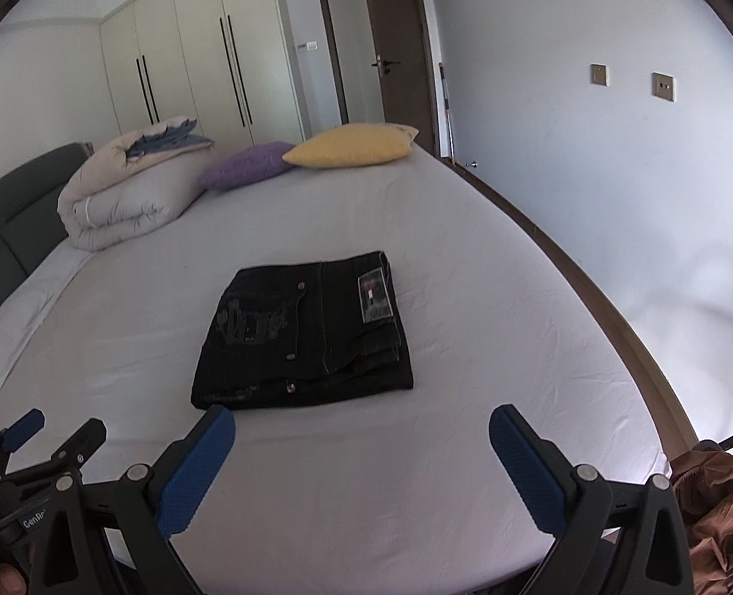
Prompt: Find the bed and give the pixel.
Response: (461, 446)

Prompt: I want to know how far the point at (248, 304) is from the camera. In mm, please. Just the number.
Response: 434

